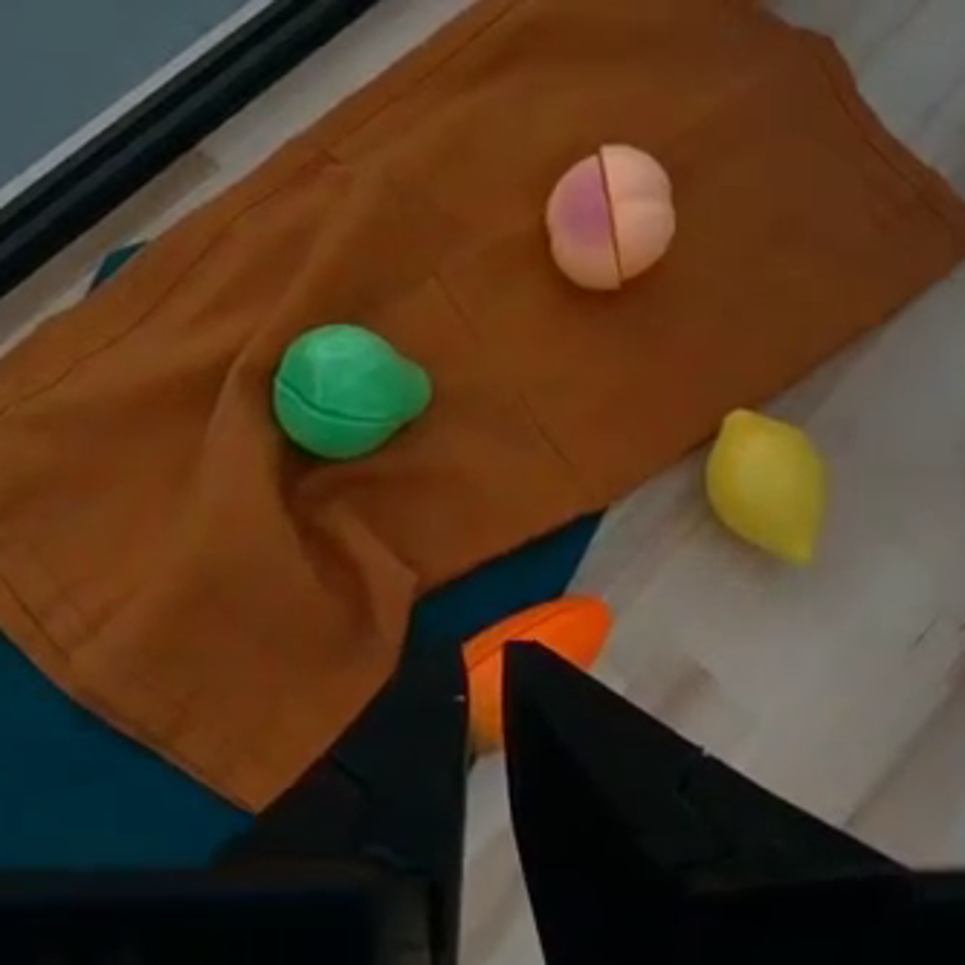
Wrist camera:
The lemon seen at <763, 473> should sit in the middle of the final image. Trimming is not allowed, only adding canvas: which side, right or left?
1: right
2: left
1
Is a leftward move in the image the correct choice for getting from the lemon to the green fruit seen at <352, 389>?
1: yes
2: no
1
